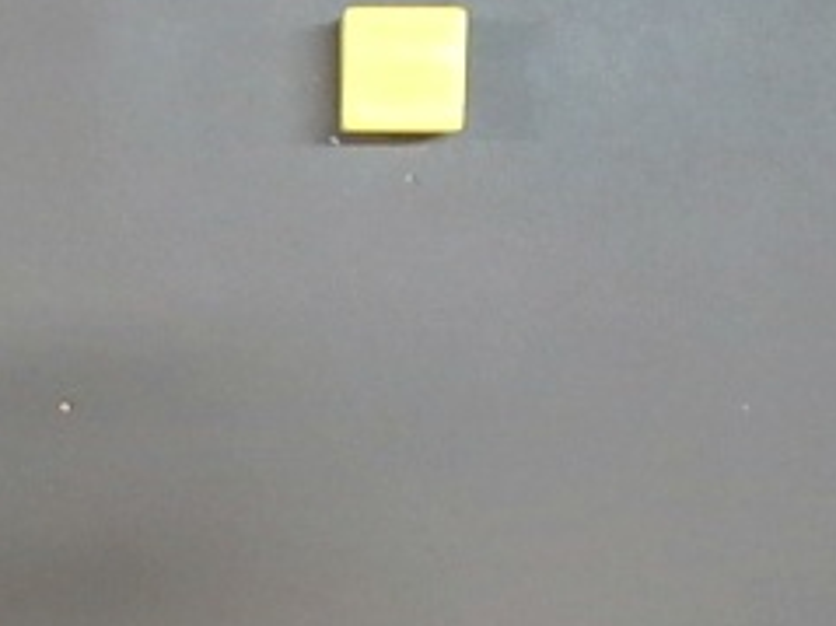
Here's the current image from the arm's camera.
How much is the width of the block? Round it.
About 5 cm across.

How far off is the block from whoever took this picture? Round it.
56 cm.

